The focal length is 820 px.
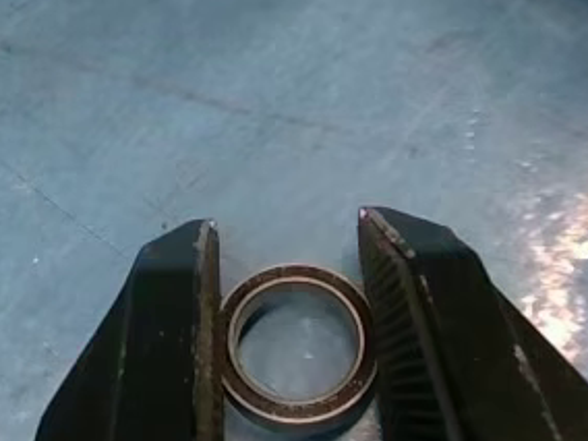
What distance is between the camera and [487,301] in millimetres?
82

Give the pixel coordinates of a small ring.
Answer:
(301, 350)

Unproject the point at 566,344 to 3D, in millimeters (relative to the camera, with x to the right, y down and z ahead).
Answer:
(33, 15, 106)

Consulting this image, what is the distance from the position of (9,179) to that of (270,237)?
0.136ft

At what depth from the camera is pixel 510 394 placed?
0.235 ft

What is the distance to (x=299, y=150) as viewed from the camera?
0.404 feet

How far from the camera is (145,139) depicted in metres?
0.125

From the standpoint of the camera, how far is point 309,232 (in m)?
0.115

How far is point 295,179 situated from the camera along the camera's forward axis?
120 mm

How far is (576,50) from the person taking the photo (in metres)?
0.130

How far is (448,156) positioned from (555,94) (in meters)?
0.020

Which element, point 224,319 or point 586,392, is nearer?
point 586,392

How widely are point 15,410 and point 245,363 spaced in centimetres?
3.0

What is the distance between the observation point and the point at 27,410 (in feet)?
0.339

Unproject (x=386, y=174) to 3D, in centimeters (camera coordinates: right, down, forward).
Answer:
(1.3, -0.7, 12.0)

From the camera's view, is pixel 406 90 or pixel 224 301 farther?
pixel 406 90

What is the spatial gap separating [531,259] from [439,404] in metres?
0.045

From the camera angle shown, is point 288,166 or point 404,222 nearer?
point 404,222
